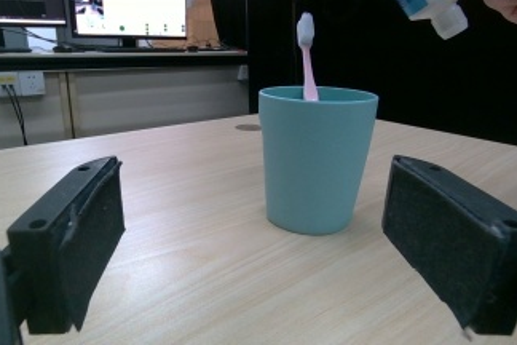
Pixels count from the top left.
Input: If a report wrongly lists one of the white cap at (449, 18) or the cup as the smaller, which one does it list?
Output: the cup
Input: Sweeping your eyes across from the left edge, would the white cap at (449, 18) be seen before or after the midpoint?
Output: after
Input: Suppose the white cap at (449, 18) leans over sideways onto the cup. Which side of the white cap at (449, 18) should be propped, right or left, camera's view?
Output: left
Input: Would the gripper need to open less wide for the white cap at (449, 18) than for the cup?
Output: yes
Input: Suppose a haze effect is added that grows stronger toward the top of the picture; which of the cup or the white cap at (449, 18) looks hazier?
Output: the white cap
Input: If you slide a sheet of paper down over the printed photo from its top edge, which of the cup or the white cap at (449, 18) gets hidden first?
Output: the white cap
